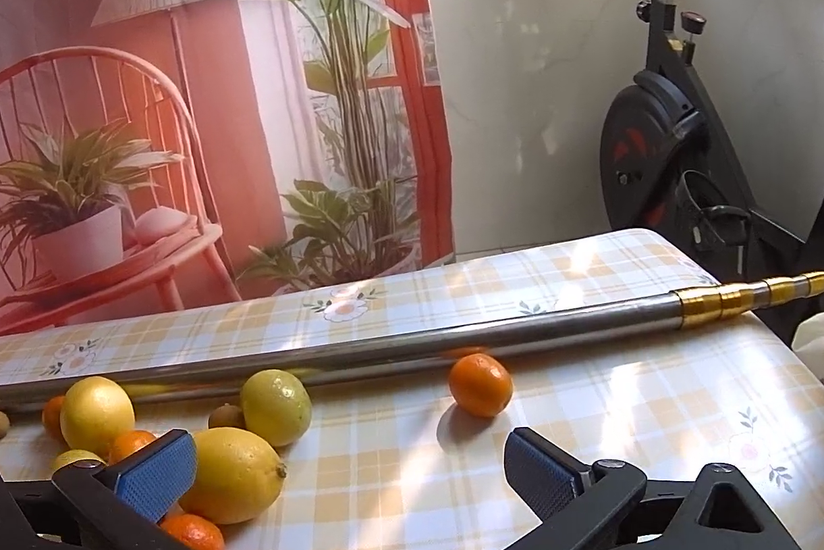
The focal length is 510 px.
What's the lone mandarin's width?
42 mm
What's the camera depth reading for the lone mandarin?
291 mm
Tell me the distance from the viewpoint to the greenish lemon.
293 mm
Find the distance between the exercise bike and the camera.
771 mm
